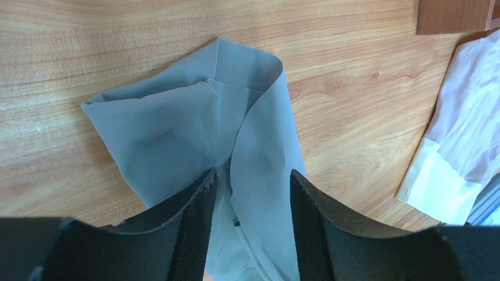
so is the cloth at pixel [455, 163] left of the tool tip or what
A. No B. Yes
A
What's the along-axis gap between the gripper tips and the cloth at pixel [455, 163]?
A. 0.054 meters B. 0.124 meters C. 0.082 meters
B
